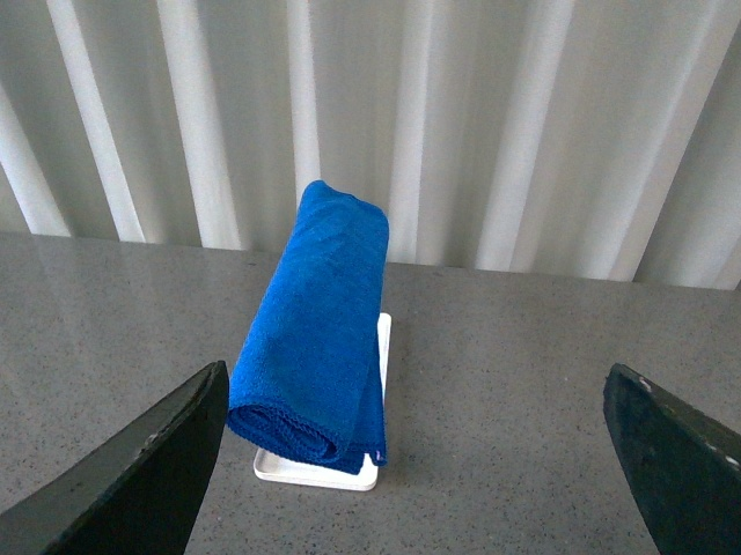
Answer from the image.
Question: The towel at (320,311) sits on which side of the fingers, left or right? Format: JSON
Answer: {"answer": "left"}

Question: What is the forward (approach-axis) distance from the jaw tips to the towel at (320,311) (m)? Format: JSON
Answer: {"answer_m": 0.202}

